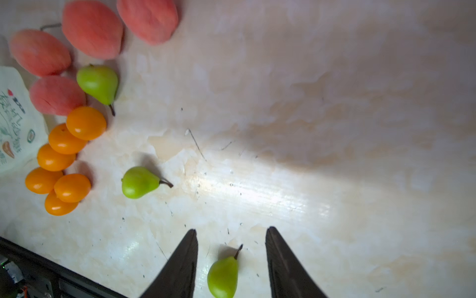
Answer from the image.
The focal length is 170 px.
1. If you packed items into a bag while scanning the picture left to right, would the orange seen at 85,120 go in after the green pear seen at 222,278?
No
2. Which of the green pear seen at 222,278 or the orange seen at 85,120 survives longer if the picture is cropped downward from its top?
The green pear
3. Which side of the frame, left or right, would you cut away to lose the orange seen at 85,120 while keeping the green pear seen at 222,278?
Left
